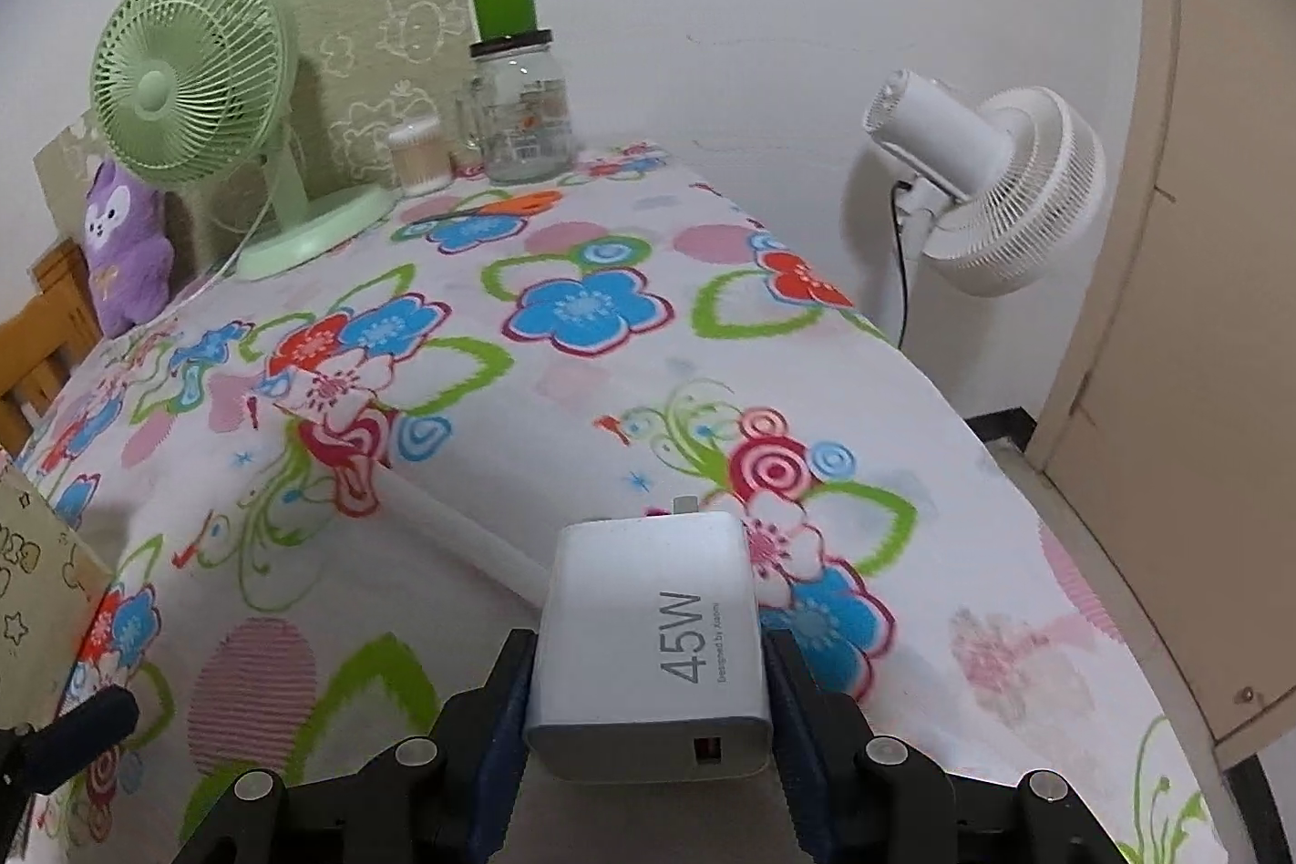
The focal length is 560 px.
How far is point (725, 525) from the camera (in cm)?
12.4
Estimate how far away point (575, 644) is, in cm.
10.4
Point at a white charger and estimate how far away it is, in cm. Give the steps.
Location: (657, 643)
Edge pixels: (535, 656), (760, 638)
Span in pixels = √((760 - 535)² + (656 - 638)²) = 226 px
Actual span ≈ 4.3 cm
Distance from the camera = focal length · actual span / span in pixels = 560 · 4.3 / 226 = 10.7 cm
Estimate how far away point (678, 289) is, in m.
0.26
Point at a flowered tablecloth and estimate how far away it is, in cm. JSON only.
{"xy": [609, 387], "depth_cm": 21.3}
